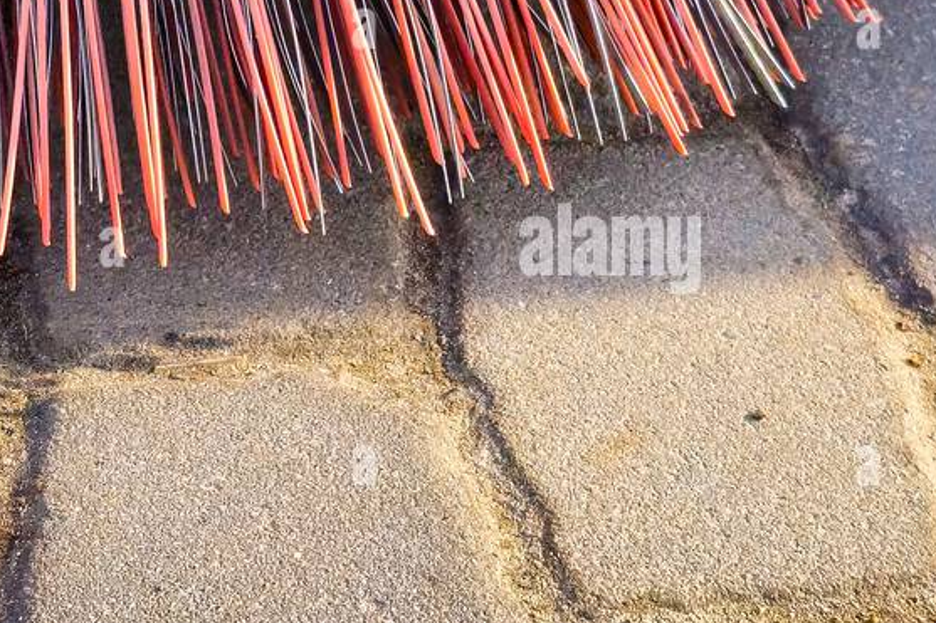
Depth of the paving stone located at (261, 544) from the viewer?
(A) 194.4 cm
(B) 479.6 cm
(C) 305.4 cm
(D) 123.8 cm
(D)

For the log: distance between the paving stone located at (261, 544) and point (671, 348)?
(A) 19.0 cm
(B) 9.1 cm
(A)

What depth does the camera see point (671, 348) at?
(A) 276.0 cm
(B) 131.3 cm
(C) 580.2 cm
(B)

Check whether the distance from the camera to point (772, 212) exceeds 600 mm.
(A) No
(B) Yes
(B)

